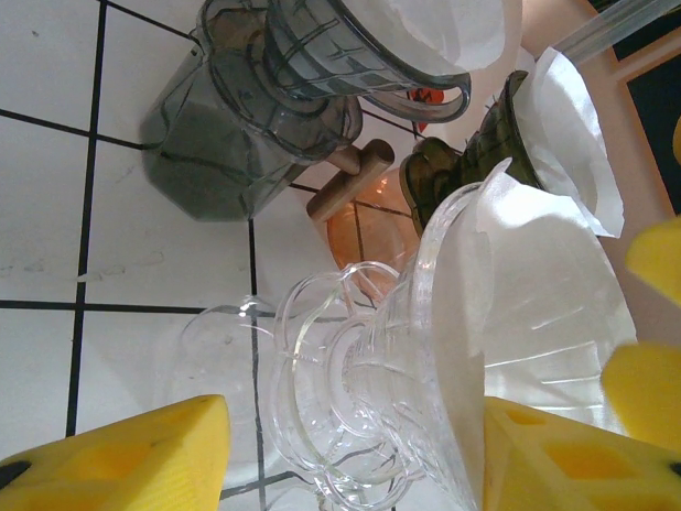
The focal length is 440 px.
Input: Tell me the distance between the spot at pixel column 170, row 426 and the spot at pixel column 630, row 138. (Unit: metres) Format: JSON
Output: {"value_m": 0.850}
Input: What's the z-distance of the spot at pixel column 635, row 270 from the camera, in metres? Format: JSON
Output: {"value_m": 0.156}
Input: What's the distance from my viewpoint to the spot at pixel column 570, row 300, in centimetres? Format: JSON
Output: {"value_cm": 15.5}
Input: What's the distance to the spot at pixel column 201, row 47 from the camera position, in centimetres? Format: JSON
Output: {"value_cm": 19.7}
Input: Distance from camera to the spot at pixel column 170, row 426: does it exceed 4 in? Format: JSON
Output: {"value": false}
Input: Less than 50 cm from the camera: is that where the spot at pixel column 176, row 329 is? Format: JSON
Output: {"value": true}
